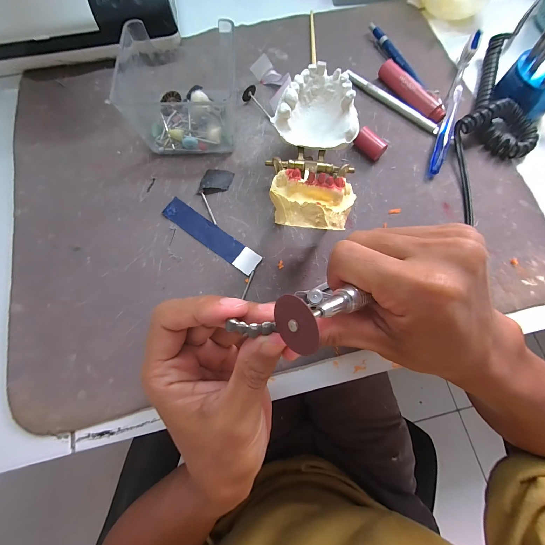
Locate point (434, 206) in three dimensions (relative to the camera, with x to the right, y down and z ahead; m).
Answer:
(0.155, -0.063, 0.242)

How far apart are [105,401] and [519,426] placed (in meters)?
0.35

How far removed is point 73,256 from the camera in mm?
226

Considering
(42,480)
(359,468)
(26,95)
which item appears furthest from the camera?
(42,480)

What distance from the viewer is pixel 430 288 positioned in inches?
4.18

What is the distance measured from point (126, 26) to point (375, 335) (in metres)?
0.32

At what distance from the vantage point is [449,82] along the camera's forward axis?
11.14 inches

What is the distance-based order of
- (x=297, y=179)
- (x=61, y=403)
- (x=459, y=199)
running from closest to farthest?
(x=297, y=179)
(x=61, y=403)
(x=459, y=199)

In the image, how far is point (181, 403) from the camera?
13.6cm

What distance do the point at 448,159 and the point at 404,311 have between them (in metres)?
0.23

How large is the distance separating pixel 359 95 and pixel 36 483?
77.9 cm

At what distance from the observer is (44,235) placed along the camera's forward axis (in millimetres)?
231

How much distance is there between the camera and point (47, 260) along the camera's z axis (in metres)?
0.23

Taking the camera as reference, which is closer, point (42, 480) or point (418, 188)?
point (418, 188)

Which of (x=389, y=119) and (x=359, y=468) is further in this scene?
(x=359, y=468)

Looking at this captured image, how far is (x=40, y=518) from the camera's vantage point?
44.2 centimetres

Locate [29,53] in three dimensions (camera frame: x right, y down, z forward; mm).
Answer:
(-248, -223, 257)

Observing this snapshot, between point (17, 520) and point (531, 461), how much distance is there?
2.324 ft

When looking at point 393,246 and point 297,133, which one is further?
point 297,133

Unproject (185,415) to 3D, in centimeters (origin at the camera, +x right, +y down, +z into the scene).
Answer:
(-4.7, 7.7, 13.5)

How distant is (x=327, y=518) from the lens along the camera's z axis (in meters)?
0.28

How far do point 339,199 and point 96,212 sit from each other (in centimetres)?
22.2

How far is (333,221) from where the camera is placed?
16.4 centimetres
